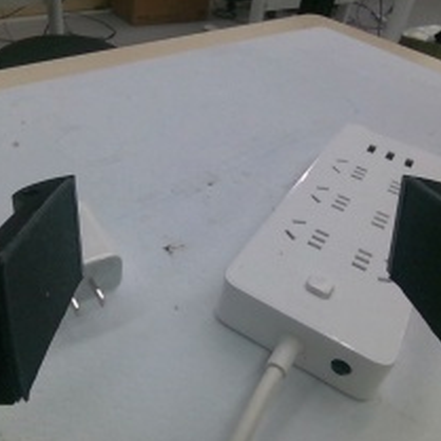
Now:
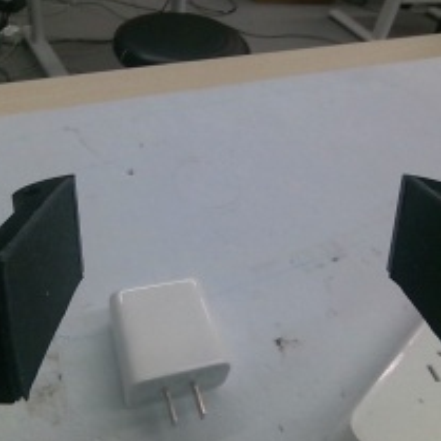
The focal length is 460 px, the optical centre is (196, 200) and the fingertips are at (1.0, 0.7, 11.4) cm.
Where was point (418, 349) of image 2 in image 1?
[277, 220]
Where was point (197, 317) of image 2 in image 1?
[87, 228]
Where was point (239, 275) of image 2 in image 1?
[127, 206]
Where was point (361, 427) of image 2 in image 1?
[234, 277]
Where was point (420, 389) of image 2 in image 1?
[280, 246]
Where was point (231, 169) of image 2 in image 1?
[110, 131]
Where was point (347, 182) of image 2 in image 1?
[215, 128]
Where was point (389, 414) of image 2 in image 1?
[256, 266]
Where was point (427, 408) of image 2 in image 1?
[286, 257]
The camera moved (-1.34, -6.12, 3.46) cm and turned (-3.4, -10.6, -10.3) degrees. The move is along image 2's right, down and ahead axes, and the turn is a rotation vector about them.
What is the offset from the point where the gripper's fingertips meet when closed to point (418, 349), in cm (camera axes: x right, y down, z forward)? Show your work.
Match in image 1: (277, 220)
Lens distortion: small
Without the rotation = (277, 220) rotated by (3.4, 10.6, 10.3) degrees = (365, 216)
Parallax in y = 216 − 349 = -133 px
Pixels from centre = 216 − 200 = 16 px
Depth = (focal length × move down − pixels from centre × move ahead) ÷ parallax = (460 × (-6.12) − 16 × 3.46) ÷ (-133) = (-2815.2 − 55.36) ÷ (-133) = -2870.56 ÷ (-133) = 21.6 cm
Right of the camera = (x − centre x) × depth ÷ focal length = (418 − 196) × 21.6 ÷ 460 = 10.4 cm
Down from the camera = (y − centre y) × depth ÷ focal length = (349 − 200) × 21.6 ÷ 460 = 7.0 cm
Offset = (right, down, depth) − fingertips = (10.4, 7.0, 21.6) − (1.0, 0.7, 11.4) = (9.4, 6.3, 10.2) cm
Between the fingers? no
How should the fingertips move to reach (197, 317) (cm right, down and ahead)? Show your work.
Match in image 1: (87, 228)
Lens distortion: small
Without the rotation = (87, 228) rotated by (3.4, 10.6, 10.3) degrees = (173, 188)
Parallax in y = 188 − 317 = -129 px
Pixels from centre = 188 − 200 = -12 px
Depth = (focal length × move down − pixels from centre × move ahead) ÷ parallax = (460 × (-6.12) − (-12) × 3.46) ÷ (-129) = (-2815.2 − (-41.52)) ÷ (-129) = -2773.68 ÷ (-129) = 21.5 cm
Right of the camera = (x − centre x) × depth ÷ focal length = (197 − 196) × 21.5 ÷ 460 = 0.0 cm
Down from the camera = (y − centre y) × depth ÷ focal length = (317 − 200) × 21.5 ÷ 460 = 5.5 cm
Offset = (right, down, depth) − fingertips = (0.0, 5.5, 21.5) − (1.0, 0.7, 11.4) = (-1.0, 4.8, 10.1) cm
Between the fingers? no
